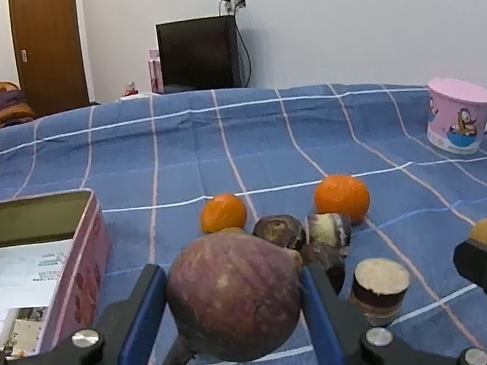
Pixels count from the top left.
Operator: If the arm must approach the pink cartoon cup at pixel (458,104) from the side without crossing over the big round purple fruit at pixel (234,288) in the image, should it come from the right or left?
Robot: right
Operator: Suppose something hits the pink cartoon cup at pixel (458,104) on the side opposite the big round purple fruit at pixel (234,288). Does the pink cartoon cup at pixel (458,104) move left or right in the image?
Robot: left
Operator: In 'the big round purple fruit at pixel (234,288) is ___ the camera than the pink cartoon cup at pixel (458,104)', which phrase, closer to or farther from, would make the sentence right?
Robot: closer to
